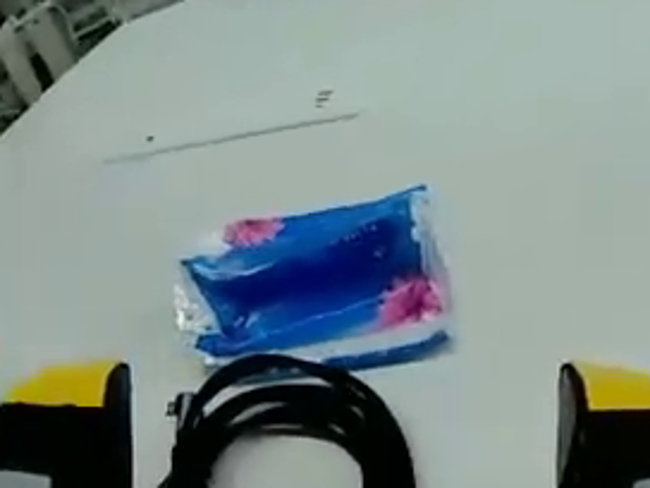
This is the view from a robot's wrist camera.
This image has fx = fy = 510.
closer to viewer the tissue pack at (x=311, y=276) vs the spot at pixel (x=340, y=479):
the spot at pixel (x=340, y=479)
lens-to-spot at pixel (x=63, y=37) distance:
3.542 m
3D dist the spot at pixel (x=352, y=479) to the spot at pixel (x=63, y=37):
4.372 m
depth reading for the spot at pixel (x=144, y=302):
0.317 m
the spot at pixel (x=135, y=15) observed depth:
2.476 m
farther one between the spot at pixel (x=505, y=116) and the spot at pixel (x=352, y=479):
the spot at pixel (x=505, y=116)
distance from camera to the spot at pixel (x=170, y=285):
0.320 m
